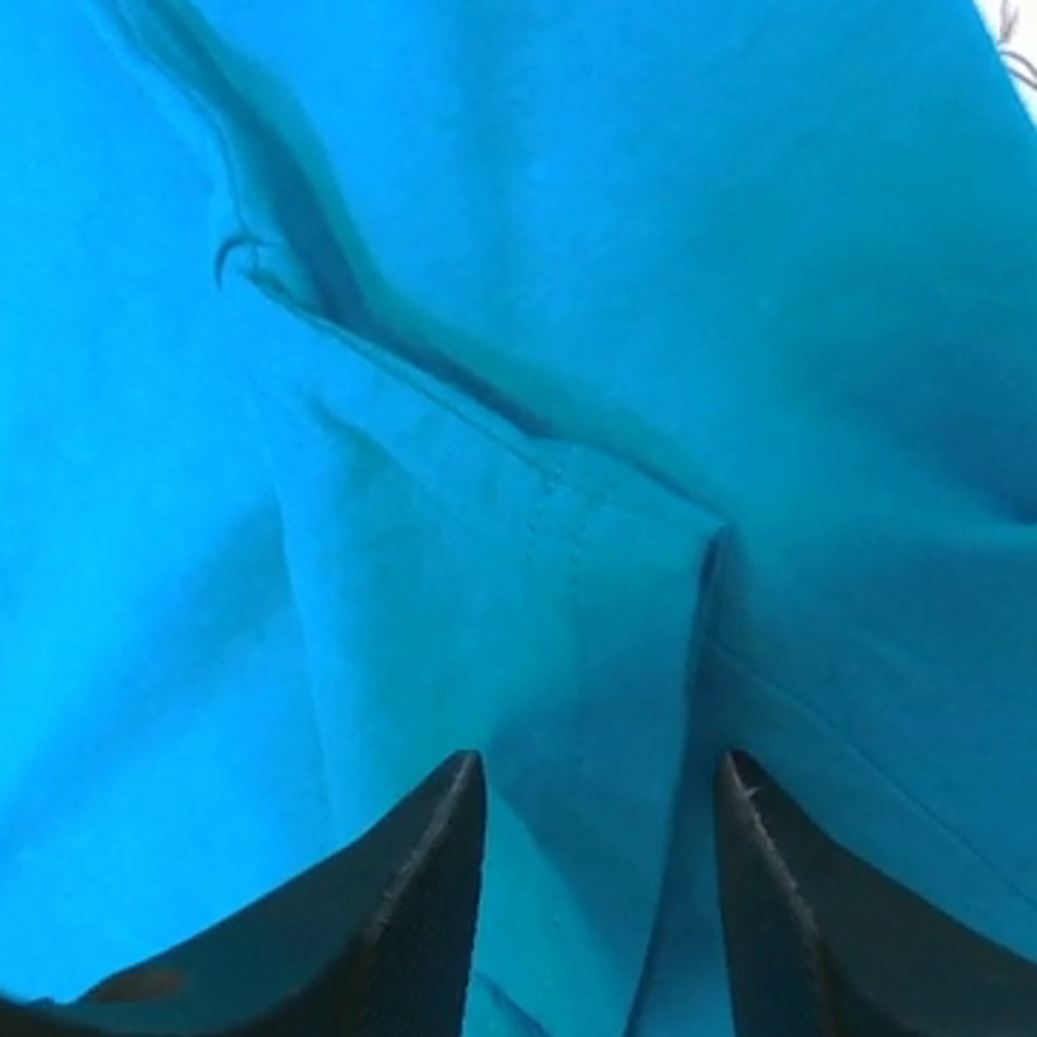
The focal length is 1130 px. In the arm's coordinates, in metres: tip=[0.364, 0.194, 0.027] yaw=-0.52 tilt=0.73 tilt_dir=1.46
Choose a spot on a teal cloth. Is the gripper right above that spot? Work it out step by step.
Teal cloth: at (271, 371)
Going straight down, the gripper lands at: (596, 775)
Offset right in the picture ≈ -0.039 m
Offset up in the picture ≈ 0.052 m
Picture right, in the arm's axes = (cos(yaw), sin(yaw)) = (cos(-0.52), sin(-0.52)) = (0.868, -0.497)
Picture up, in the arm's axes = (-sin(yaw), cos(yaw)) = (0.497, 0.868)
Move = offset right × picture right + offset up × picture up = -0.039 × (0.868, -0.497) + 0.052 × (0.497, 0.868) = (-0.008, 0.065) m
New position = tip + move = (0.364, 0.194) + (-0.008, 0.065) = (0.356, 0.259) m
Distance to move = √((-0.008)² + 0.065²) = 0.065 m
Lined up (within 0.02 m)? 0.065 ≥ 0.02, so no
